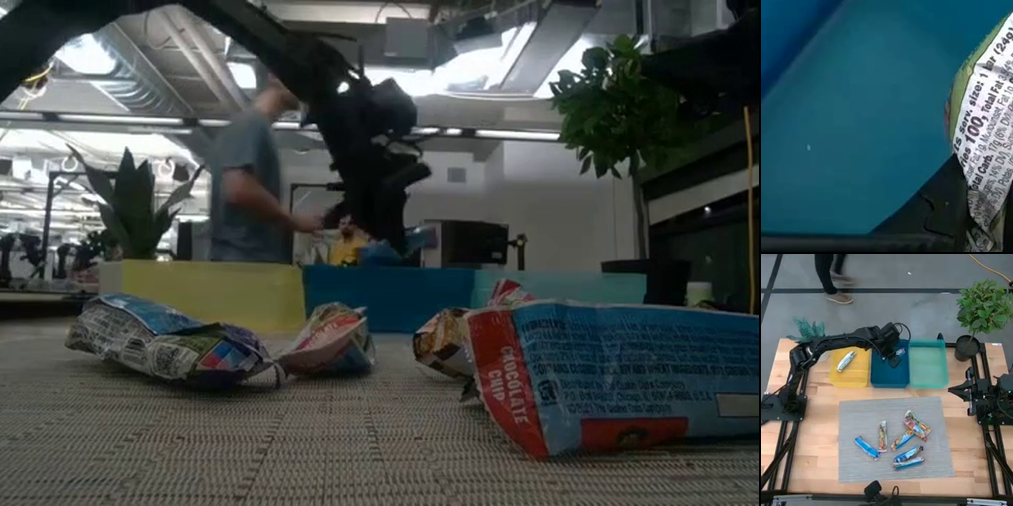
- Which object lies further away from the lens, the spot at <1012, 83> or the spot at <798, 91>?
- the spot at <798, 91>
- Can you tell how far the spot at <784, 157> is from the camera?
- about 20.0 centimeters
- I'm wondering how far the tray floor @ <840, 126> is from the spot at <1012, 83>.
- about 13.4 centimeters
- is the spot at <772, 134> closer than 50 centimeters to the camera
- yes
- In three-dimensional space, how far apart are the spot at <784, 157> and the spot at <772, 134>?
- about 1.5 centimeters
